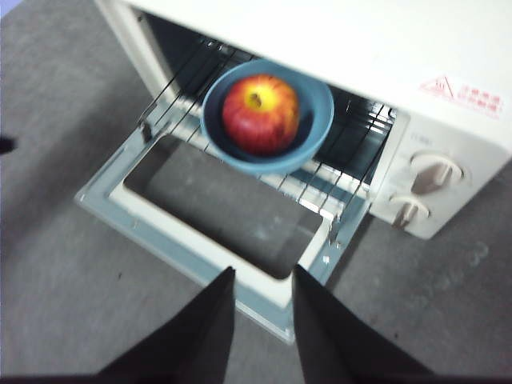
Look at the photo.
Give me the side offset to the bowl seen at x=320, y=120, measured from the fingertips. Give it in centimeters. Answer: 5.1 centimeters right to line up with the bowl seen at x=320, y=120.
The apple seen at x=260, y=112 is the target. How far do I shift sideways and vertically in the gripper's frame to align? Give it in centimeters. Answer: To center the apple seen at x=260, y=112 on the tool axis, the gripper moves 0.2 centimeters left and 2.4 centimeters up.
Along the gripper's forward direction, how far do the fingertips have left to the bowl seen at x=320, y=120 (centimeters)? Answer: Roughly 21.7 centimeters ahead of the tips.
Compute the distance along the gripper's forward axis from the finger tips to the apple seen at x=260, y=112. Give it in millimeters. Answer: Looks like 205 millimeters.
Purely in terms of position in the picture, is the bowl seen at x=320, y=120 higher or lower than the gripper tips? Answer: In the picture, the bowl seen at x=320, y=120 appears higher than the gripper tips.
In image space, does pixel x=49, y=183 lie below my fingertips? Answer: No.
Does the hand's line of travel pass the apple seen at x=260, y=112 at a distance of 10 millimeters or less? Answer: No
